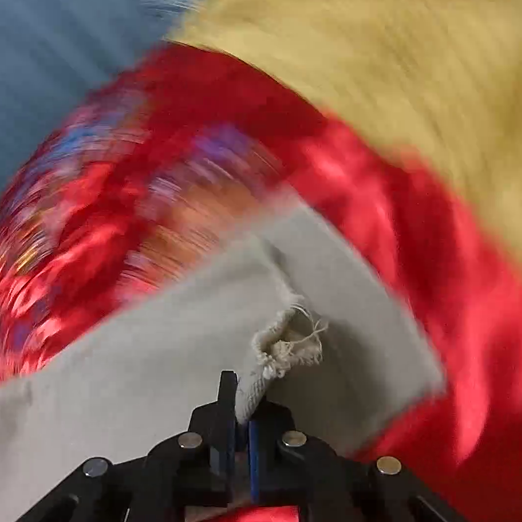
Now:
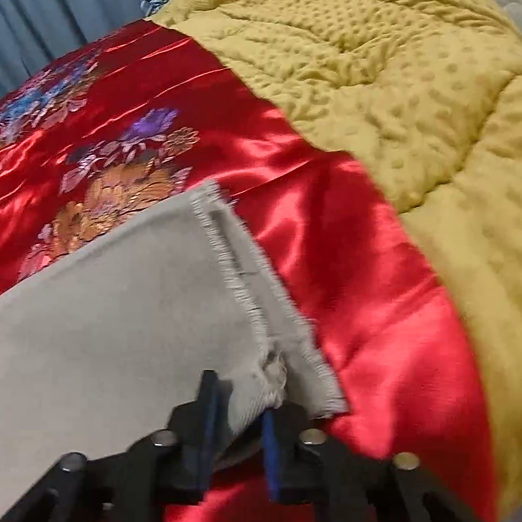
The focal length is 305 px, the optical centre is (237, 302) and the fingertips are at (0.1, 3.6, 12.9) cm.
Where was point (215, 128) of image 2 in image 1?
[284, 142]
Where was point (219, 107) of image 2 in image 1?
[283, 122]
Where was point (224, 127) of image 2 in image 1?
[292, 140]
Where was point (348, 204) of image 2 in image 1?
[425, 208]
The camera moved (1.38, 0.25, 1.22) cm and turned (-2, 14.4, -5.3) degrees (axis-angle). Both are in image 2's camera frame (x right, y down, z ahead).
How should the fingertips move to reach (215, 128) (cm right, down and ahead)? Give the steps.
Same point in image 1: (284, 142)
Lens distortion: too large to triangulate
Depth ≈ 21.8 cm
Right of the camera ≈ -1.8 cm
Down from the camera ≈ -14.2 cm
Offset = (right, down, depth) - fingertips = (-1.8, -14.2, 21.8) - (0.1, 3.6, 12.9) = (-1.9, -17.8, 8.9) cm
Between the fingers? no
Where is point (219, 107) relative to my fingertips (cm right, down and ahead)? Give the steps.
Same point in image 1: (283, 122)
Lens distortion: too large to triangulate
Depth ≈ 23.8 cm
Right of the camera ≈ -1.7 cm
Down from the camera ≈ -17.9 cm
Offset = (right, down, depth) - fingertips = (-1.7, -17.9, 23.8) - (0.1, 3.6, 12.9) = (-1.8, -21.5, 10.9) cm
Between the fingers? no
